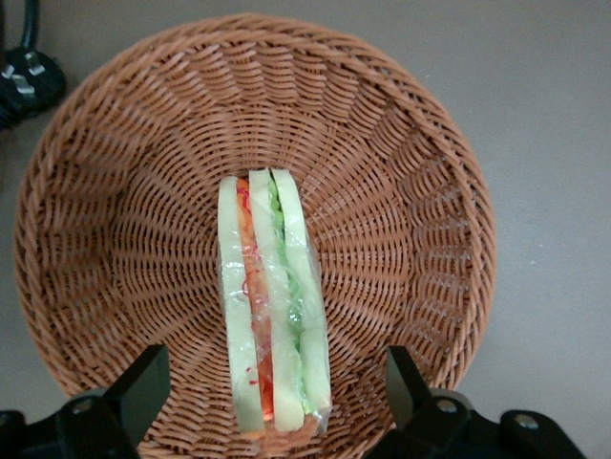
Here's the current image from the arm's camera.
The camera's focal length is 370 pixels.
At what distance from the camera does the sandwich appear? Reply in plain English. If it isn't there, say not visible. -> The sandwich lies at roughly 18.6 centimetres from the camera.
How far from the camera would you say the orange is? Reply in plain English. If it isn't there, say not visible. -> not visible
